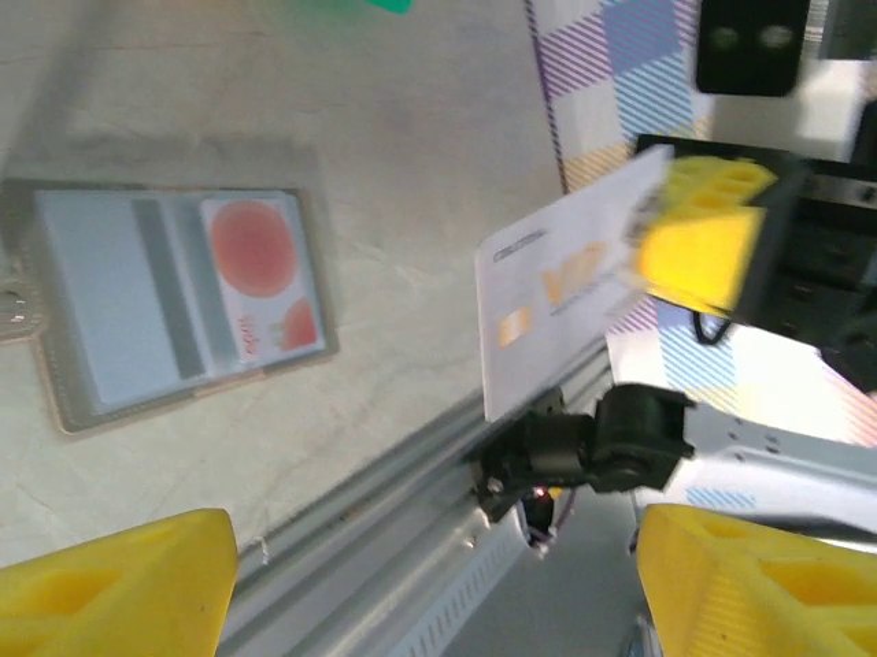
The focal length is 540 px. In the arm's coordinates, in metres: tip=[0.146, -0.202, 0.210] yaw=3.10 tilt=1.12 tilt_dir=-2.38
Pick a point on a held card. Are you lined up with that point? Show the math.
Held card: pixel (555, 294)
Going straight down, the gripper lands at: (8, 502)
Error right in the image: about 0.051 m
Error up in the image: about 0.056 m
Image right, in the arm's axes = (cos(yaw), sin(yaw)) = (cos(3.10), sin(3.10)) = (-0.999, 0.042)
Image up, in the arm's axes = (-sin(yaw), cos(yaw)) = (-0.042, -0.999)
Move = error right * image right + error up * image up = 0.051 * (-0.999, 0.042) + 0.056 * (-0.042, -0.999) = (-0.053, -0.054) m
Target = tip + move = (0.146, -0.202) + (-0.053, -0.054) = (0.093, -0.256) m
Length of the move = sqrt((-0.053)^2 + (-0.054)^2) = 0.076 m
Lined up (within 0.02 m)? 0.076 >= 0.02, so no
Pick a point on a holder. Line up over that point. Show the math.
Holder: pixel (103, 308)
Going straight down, the gripper lands at: (8, 502)
Error right in the image: about 0.019 m
Error up in the image: about 0.079 m
Image right, in the arm's axes = (cos(yaw), sin(yaw)) = (cos(3.10), sin(3.10)) = (-0.999, 0.042)
Image up, in the arm's axes = (-sin(yaw), cos(yaw)) = (-0.042, -0.999)
Move = error right * image right + error up * image up = 0.019 * (-0.999, 0.042) + 0.079 * (-0.042, -0.999) = (-0.022, -0.078) m
Target = tip + move = (0.146, -0.202) + (-0.022, -0.078) = (0.124, -0.280) m
Length of the move = sqrt((-0.022)^2 + (-0.078)^2) = 0.081 m
Lined up before the move (within 0.02 m)? 0.081 >= 0.02, so no
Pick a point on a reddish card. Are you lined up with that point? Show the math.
Reddish card: pixel (261, 267)
Going straight down, the gripper lands at: (8, 502)
Error right in the image: about 0.092 m
Error up in the image: about 0.119 m
Image right, in the arm's axes = (cos(yaw), sin(yaw)) = (cos(3.10), sin(3.10)) = (-0.999, 0.042)
Image up, in the arm's axes = (-sin(yaw), cos(yaw)) = (-0.042, -0.999)
Move = error right * image right + error up * image up = 0.092 * (-0.999, 0.042) + 0.119 * (-0.042, -0.999) = (-0.097, -0.115) m
Target = tip + move = (0.146, -0.202) + (-0.097, -0.115) = (0.049, -0.317) m
Length of the move = sqrt((-0.097)^2 + (-0.115)^2) = 0.150 m
Lined up (within 0.02 m)? 0.150 >= 0.02, so no
